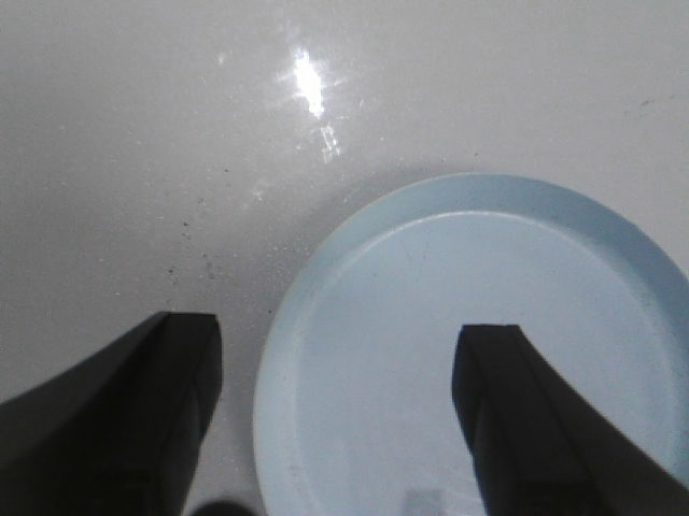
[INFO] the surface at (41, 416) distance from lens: 0.072 m
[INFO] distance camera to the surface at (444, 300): 0.226 m
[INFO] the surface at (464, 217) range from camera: 0.235 m
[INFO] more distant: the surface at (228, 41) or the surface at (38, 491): the surface at (228, 41)
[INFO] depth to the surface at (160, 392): 0.086 m
